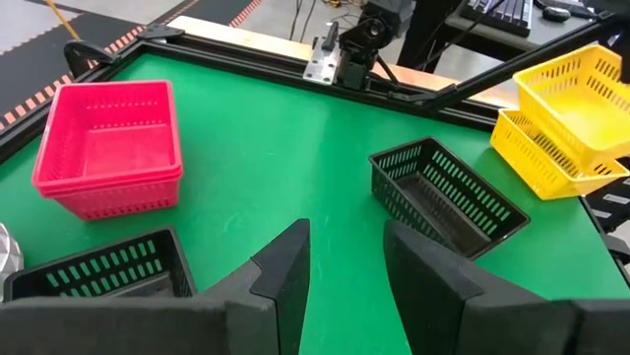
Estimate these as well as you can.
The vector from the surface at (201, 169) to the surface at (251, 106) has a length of 5.9 in.
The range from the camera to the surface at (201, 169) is 15.4 in.
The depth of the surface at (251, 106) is 19.5 in.
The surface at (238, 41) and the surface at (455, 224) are 20.3 in apart.
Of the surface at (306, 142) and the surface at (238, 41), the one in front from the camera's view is the surface at (306, 142).
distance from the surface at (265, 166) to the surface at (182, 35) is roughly 13.8 in
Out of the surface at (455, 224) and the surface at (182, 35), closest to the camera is the surface at (455, 224).
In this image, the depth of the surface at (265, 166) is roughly 16.2 in.
